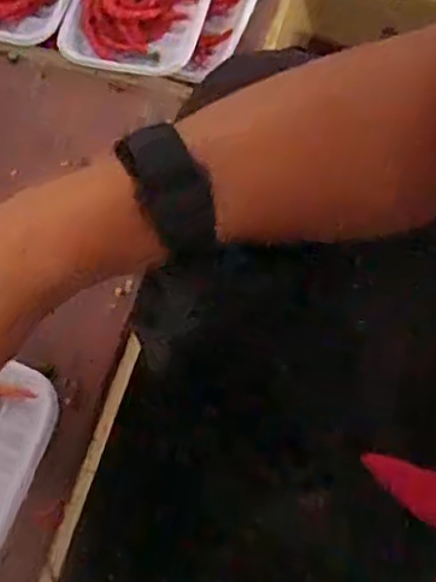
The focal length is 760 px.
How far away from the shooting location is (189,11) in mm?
508

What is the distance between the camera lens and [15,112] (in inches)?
19.07

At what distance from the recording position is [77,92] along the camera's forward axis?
0.482 metres

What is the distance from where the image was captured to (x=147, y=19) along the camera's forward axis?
0.507 metres

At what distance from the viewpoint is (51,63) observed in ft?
1.629

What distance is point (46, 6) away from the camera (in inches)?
20.31

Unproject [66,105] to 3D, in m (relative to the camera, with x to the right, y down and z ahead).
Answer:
(-0.099, -0.122, 0.480)

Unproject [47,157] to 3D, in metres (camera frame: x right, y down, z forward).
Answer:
(-0.109, -0.086, 0.469)

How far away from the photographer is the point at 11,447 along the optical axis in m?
0.405

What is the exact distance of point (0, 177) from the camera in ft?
1.519

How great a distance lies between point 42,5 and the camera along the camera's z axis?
51.6 cm
